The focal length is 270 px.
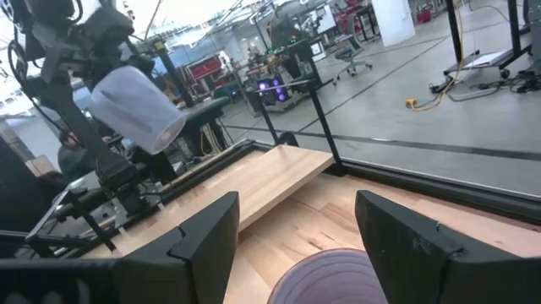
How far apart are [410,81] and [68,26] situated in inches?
145.63

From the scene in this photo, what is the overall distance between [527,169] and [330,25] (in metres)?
4.120

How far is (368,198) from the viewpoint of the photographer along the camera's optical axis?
95 millimetres

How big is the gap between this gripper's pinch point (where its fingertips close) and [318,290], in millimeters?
126

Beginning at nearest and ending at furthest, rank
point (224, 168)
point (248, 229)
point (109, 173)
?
point (248, 229)
point (109, 173)
point (224, 168)

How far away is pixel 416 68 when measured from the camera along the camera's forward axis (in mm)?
3769

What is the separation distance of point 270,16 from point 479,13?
2982 mm

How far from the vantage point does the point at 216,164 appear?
0.815 meters

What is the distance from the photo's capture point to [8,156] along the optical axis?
137.82 inches

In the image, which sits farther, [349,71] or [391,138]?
[349,71]

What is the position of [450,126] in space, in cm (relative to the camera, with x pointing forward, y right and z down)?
(214.4, 141.7, -21.2)

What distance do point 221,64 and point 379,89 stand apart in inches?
99.71

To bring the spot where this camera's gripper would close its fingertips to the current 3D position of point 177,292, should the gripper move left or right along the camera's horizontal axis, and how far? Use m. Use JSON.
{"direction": "left", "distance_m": 0.029}

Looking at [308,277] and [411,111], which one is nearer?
[308,277]

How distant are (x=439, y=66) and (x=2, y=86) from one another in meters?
5.470

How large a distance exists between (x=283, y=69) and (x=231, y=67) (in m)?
0.878

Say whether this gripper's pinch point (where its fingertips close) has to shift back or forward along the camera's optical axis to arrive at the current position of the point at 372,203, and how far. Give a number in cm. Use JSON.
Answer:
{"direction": "back", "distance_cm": 1.8}

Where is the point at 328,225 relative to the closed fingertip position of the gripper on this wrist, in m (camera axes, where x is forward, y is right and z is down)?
(0.277, 0.070, 0.083)

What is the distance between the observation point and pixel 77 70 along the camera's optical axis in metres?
0.400

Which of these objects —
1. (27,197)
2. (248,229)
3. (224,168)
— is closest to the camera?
(248,229)

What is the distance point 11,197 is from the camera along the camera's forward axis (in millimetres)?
3308

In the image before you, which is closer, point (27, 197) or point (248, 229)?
point (248, 229)

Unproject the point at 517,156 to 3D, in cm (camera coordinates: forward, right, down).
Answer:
(156.0, 141.8, 2.0)

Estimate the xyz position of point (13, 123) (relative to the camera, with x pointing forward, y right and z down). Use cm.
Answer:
(347.6, -329.6, -37.7)

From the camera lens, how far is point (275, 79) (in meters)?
4.477

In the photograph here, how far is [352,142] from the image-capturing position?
2649 millimetres

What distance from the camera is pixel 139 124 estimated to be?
0.371 metres
